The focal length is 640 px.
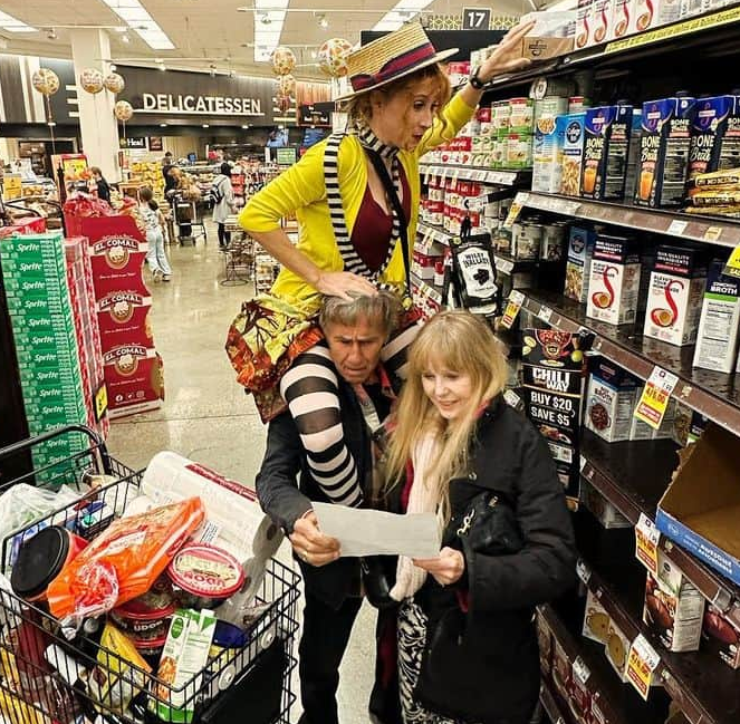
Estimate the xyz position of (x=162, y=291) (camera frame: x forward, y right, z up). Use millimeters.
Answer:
(9082, -3010, 1035)

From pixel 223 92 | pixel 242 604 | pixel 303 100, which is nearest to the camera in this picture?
pixel 242 604

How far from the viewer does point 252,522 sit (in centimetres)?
153

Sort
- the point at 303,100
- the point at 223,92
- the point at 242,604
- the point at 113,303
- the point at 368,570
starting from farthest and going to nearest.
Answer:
1. the point at 223,92
2. the point at 303,100
3. the point at 113,303
4. the point at 368,570
5. the point at 242,604

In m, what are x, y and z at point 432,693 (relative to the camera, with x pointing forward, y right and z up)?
(1.62, 0.14, -0.78)

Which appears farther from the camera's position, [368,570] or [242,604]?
[368,570]

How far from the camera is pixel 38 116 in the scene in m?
14.8

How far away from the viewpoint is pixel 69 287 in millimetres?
3561

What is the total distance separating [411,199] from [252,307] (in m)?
0.63

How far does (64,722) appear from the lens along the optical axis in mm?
1408

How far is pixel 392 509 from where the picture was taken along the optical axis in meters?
1.70

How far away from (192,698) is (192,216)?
14.4 metres

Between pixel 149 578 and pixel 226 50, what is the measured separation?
17.6 m

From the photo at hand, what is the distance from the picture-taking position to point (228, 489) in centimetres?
163

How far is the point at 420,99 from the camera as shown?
1817 millimetres

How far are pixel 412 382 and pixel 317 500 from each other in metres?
0.45

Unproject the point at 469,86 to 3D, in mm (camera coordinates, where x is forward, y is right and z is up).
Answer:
(2220, 352, 986)

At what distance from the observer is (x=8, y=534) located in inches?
60.9

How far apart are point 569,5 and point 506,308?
4.29 ft

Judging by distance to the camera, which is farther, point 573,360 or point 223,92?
point 223,92

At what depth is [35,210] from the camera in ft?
14.9

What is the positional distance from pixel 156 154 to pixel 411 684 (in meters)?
19.5
